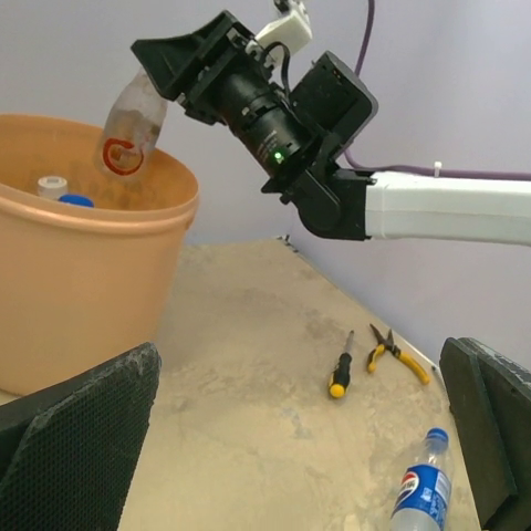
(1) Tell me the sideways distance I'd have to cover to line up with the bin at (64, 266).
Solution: The TCP must translate sideways to align with the bin at (64, 266), by 232 mm to the left.
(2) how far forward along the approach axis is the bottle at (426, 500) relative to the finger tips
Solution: Measured along the approach axis, the fingertips are short of the bottle at (426, 500) by 74 mm.
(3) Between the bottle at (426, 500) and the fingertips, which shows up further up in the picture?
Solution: The fingertips are further up in the picture.
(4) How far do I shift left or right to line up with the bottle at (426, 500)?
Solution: The sideways correction needed to align the end effector with the bottle at (426, 500) is 107 mm to the right.
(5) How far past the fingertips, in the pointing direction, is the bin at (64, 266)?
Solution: Along where the gripper points, the separation between its tips and the bin at (64, 266) is 202 mm.
